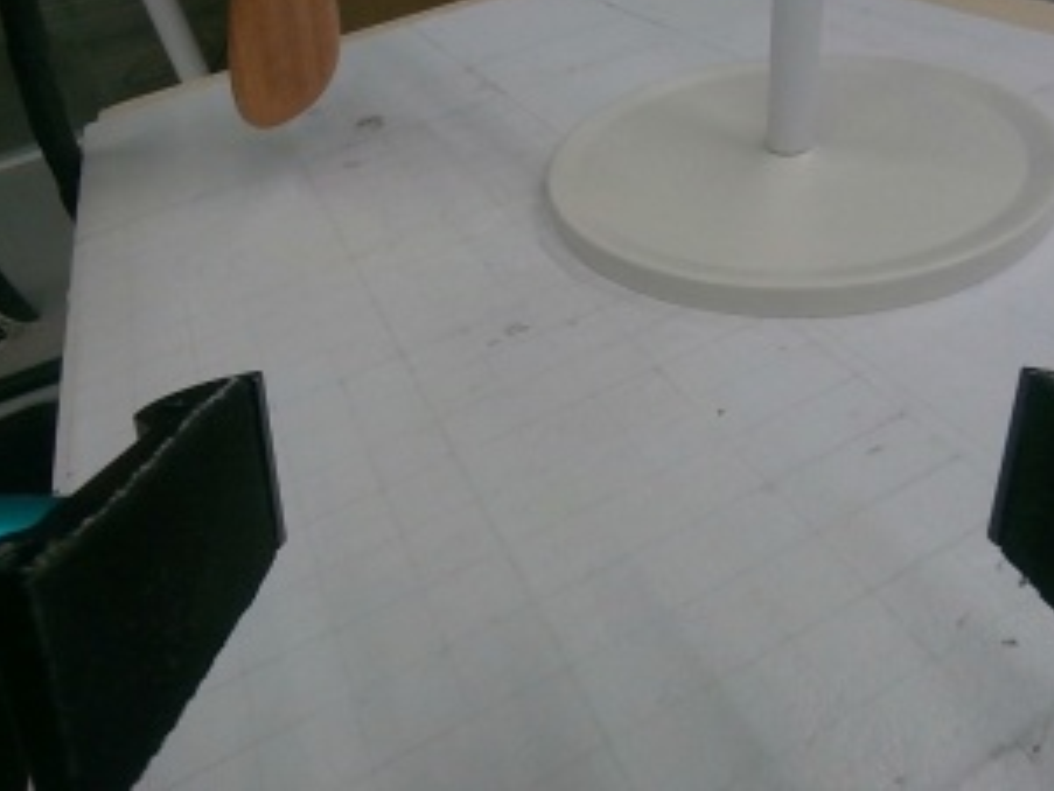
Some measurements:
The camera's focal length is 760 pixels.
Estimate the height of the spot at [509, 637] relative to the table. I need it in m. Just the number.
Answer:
0.000
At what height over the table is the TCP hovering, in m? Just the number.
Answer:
0.086
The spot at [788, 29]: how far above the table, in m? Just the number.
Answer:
0.063
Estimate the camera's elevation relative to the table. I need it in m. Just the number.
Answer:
0.165
